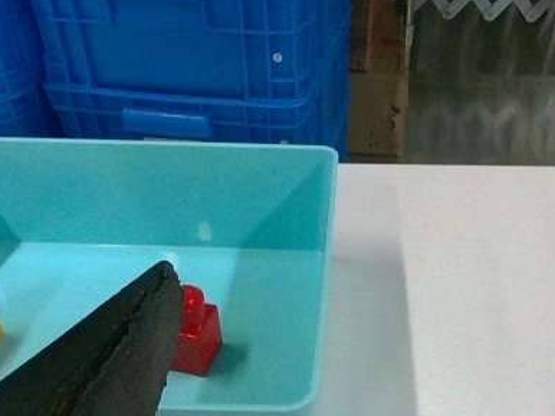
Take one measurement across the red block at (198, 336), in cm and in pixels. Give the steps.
Real size ≈ 4.9 cm
Endpoints: (192, 373), (205, 302)
Size in pixels = √((205 − 192)² + (373 − 302)²) = 72 px
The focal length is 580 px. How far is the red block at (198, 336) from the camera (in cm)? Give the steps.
Depth = focal length × real size / size in pixels = 580 × 4.9 / 72 = 39.5 cm
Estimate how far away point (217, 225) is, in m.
0.479
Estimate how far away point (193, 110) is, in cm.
65.4
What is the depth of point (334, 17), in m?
0.780
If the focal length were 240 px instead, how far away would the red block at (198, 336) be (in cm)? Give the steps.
Depth = focal length × real size / size in pixels = 240 × 4.9 / 72 = 16.3 cm
